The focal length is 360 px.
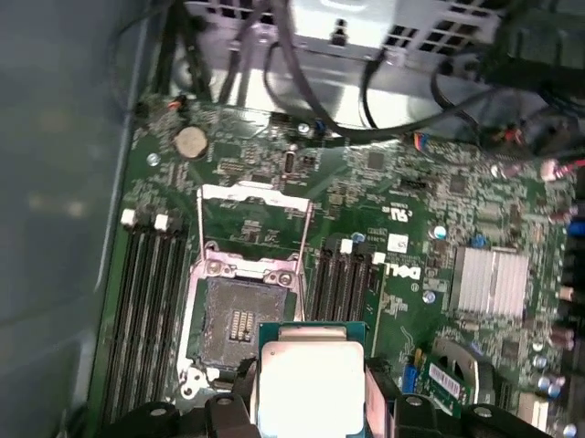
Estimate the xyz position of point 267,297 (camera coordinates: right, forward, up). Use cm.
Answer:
(-1.5, 23.4, -4.8)

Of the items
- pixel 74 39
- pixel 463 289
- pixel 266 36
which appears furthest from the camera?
pixel 266 36

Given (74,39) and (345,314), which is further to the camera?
(345,314)

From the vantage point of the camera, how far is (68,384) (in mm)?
214

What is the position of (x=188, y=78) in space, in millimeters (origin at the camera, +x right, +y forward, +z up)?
(-72, 255, 102)

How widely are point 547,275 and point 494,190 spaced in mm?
69

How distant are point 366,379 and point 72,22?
203 millimetres

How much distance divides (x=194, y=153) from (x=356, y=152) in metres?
0.11

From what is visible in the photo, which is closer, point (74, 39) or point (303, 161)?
point (74, 39)

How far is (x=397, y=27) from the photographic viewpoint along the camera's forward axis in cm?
23.2

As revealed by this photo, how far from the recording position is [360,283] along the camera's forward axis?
0.23 m

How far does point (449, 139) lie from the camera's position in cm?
25.9

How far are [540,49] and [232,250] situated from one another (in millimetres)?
200

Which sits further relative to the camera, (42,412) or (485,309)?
(485,309)

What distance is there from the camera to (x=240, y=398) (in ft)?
0.35

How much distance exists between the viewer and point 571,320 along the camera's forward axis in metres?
0.24

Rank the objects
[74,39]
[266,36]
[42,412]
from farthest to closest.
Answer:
[266,36]
[42,412]
[74,39]

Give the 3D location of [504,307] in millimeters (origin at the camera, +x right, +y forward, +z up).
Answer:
(139, 234, -55)

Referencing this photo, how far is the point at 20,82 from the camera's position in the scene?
0.14m

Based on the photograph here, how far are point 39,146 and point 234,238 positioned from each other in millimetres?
118

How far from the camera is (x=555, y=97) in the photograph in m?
0.20

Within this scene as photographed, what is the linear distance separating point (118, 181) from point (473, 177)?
0.778 feet

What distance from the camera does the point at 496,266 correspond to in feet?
0.77
